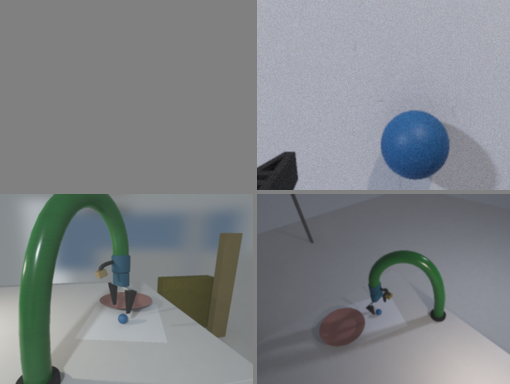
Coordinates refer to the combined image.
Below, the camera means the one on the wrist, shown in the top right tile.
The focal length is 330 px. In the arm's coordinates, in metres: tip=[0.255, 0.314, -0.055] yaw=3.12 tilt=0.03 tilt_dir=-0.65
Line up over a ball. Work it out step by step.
Ball: at (415, 145)
Spot straight below the gripper: (413, 142)
Error right in the image ~ 0.001 m
Error up in the image ~ -0.001 m
Image right, in the arm's axes = (cos(yaw), sin(yaw)) = (cos(3.12), sin(3.12)) = (-1.000, 0.022)
Image up, in the arm's axes = (-sin(yaw), cos(yaw)) = (-0.022, -1.000)
Move = error right * image right + error up * image up = 0.001 * (-1.000, 0.022) + (-0.001) * (-0.022, -1.000) = (-0.001, 0.001) m
New position = tip + move = (0.255, 0.314) + (-0.001, 0.001) = (0.254, 0.315) m
Length of the move = sqrt((-0.001)**2 + 0.001**2) = 0.001 m
Lined up already (within 0.02 m)? 0.001 < 0.02, so yes
